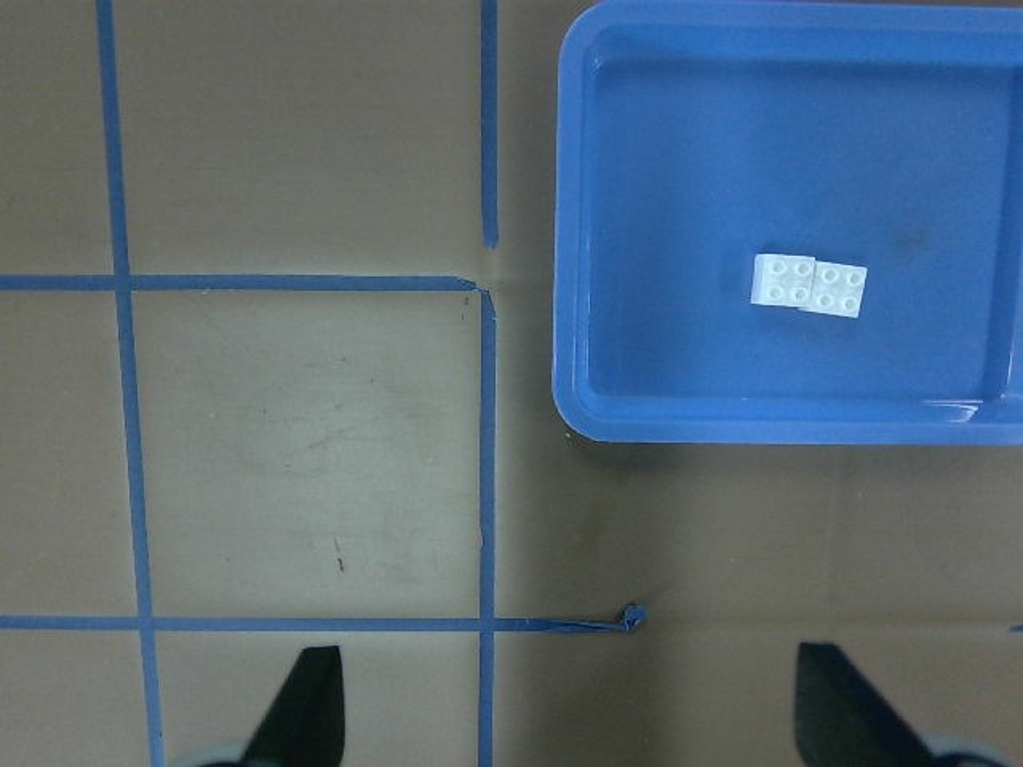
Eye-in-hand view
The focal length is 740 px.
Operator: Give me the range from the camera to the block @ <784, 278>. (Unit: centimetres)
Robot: about 46.9 centimetres
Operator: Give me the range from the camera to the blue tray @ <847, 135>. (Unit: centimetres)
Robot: about 47.5 centimetres
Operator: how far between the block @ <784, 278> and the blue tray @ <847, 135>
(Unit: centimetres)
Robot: about 10.4 centimetres
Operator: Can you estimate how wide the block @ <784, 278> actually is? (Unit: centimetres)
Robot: about 3.5 centimetres
